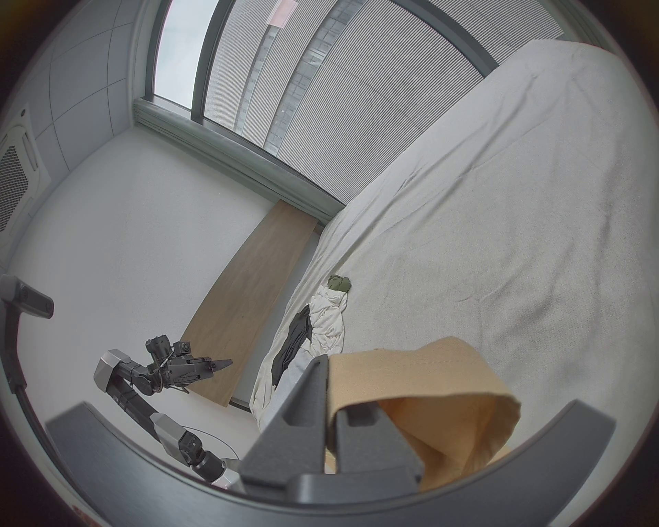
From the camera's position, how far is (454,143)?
17.01 inches

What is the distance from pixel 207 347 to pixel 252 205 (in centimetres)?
113.8

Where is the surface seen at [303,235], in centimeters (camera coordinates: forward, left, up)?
(142.7, 20.6, 23.6)

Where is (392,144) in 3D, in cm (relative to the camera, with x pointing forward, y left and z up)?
(100.8, -42.3, 80.0)

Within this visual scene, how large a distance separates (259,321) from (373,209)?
2.927ft

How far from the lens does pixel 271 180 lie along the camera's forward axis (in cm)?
129.3

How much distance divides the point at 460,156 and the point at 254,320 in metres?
1.207

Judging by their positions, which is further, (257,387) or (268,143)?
(268,143)

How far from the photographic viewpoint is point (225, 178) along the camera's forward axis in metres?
1.371

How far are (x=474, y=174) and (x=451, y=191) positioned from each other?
6.9cm

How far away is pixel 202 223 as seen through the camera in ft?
3.692

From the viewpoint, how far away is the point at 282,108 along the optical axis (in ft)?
3.282

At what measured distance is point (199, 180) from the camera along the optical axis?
1.233 meters

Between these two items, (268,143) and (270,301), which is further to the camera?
(268,143)

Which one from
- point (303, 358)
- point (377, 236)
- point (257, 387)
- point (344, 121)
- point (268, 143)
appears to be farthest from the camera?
point (268, 143)

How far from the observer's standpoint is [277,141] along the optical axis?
122.4 centimetres

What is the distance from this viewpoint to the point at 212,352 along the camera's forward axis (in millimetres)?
814

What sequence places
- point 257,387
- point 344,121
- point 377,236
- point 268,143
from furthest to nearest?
point 268,143 → point 344,121 → point 257,387 → point 377,236

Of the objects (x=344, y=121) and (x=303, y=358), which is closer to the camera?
(x=303, y=358)

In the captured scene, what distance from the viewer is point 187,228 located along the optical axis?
104.9 centimetres

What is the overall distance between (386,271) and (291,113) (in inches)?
51.44

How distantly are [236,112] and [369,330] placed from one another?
1756 mm

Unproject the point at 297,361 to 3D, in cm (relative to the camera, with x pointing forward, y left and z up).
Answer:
(53.3, 10.3, -31.7)
